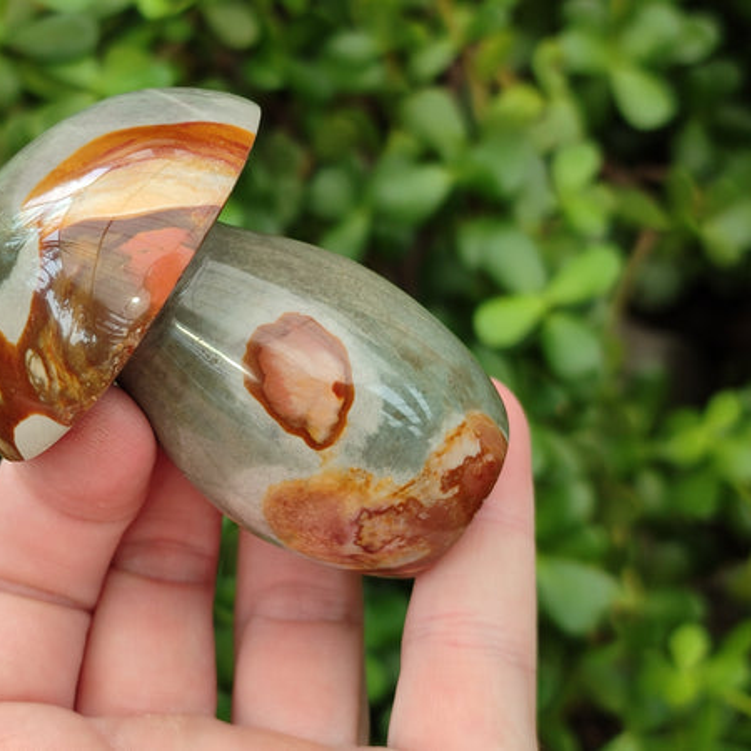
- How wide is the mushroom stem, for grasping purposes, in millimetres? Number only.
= 36
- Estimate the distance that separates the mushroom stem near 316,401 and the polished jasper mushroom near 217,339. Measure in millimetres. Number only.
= 15
